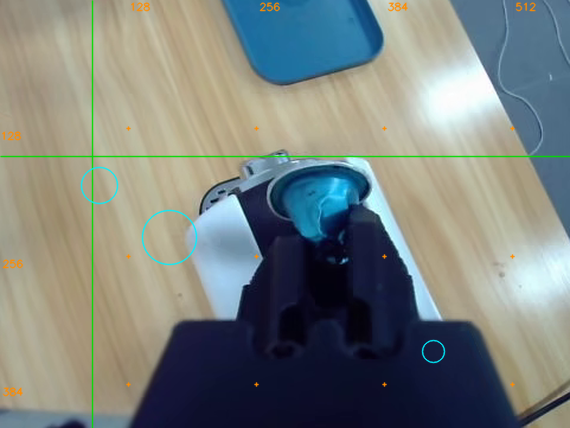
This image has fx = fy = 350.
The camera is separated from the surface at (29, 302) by 0.32 metres.
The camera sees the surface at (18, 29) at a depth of 0.39 metres.
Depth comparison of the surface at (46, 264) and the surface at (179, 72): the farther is the surface at (179, 72).
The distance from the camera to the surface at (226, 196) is 0.15 metres.
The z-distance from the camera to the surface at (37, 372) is 0.31 metres.
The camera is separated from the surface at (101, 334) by 0.32 metres.
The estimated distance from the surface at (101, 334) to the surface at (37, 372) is 0.06 metres.
